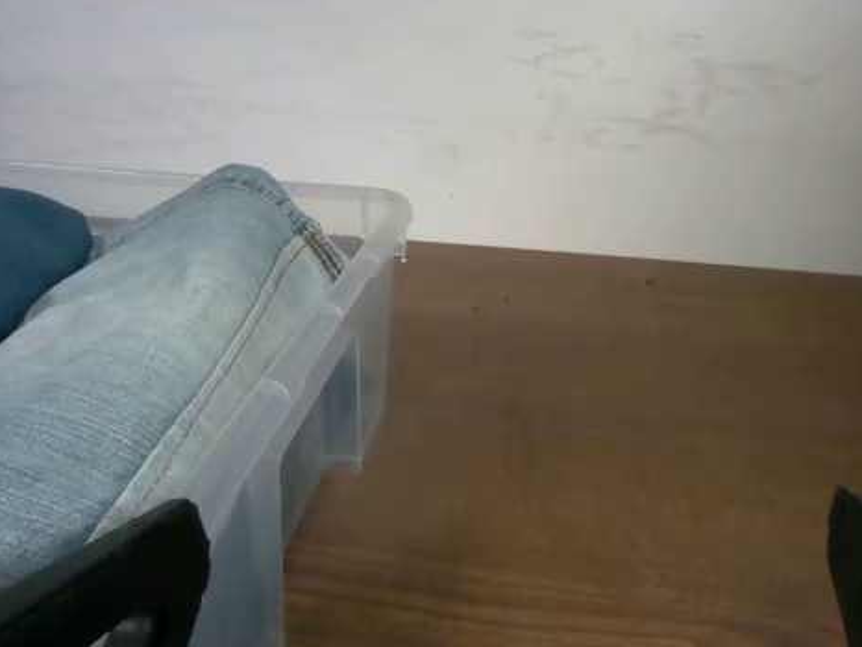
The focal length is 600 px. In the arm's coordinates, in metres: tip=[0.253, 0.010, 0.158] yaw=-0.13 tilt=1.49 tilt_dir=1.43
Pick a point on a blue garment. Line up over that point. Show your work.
Blue garment: at (63, 437)
Where the gripper would land: below the image
Error right in the image ≈ -0.130 m
Error up in the image ≈ 0.075 m
Image right, in the arm's axes = (cos(yaw), sin(yaw)) = (cos(-0.13), sin(-0.13)) = (0.992, -0.130)
Image up, in the arm's axes = (-sin(yaw), cos(yaw)) = (0.130, 0.992)
Move = error right · image right + error up · image up = -0.130 · (0.992, -0.130) + 0.075 · (0.130, 0.992) = (-0.119, 0.091) m
New position = tip + move = (0.253, 0.010) + (-0.119, 0.091) = (0.134, 0.101) m
Distance to move = √((-0.119)² + 0.091²) = 0.150 m
Lined up already (within 0.02 m)? 0.150 ≥ 0.02, so no
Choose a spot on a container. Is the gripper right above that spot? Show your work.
Container: at (322, 440)
Where the gripper would land: below the image
Error right in the image ≈ -0.087 m
Error up in the image ≈ 0.187 m
Image right, in the arm's axes = (cos(yaw), sin(yaw)) = (cos(-0.13), sin(-0.13)) = (0.992, -0.130)
Image up, in the arm's axes = (-sin(yaw), cos(yaw)) = (0.130, 0.992)
Move = error right · image right + error up · image up = -0.087 · (0.992, -0.130) + 0.187 · (0.130, 0.992) = (-0.062, 0.197) m
New position = tip + move = (0.253, 0.010) + (-0.062, 0.197) = (0.191, 0.207) m
Distance to move = √((-0.062)² + 0.197²) = 0.207 m
Lined up (within 0.02 m)? 0.207 ≥ 0.02, so no
